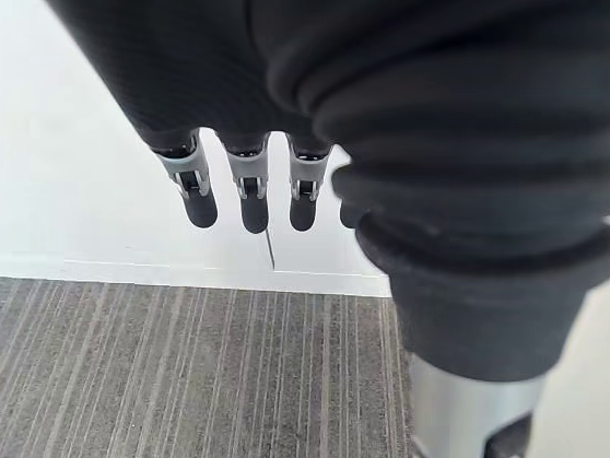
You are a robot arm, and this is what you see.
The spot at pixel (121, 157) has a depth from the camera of 16.3 in.
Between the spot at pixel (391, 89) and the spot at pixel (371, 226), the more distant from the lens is the spot at pixel (371, 226).
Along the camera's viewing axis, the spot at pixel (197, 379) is 22.1 in out.
